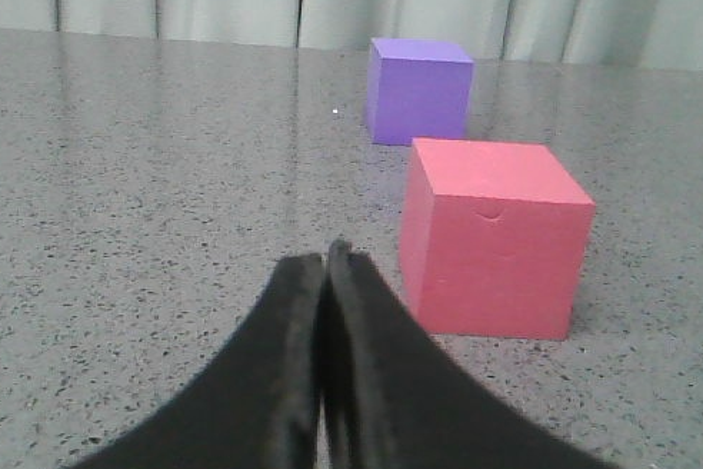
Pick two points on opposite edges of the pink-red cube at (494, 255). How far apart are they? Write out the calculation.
Actual size ≈ 8.2 cm
Endpoints: (490, 335), (501, 143)
Size in the image = sqrt((501 - 490)^2 + (335 - 143)^2) = 192 px
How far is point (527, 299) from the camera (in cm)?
27.5
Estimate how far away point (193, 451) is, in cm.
6.1
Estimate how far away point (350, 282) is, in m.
0.101
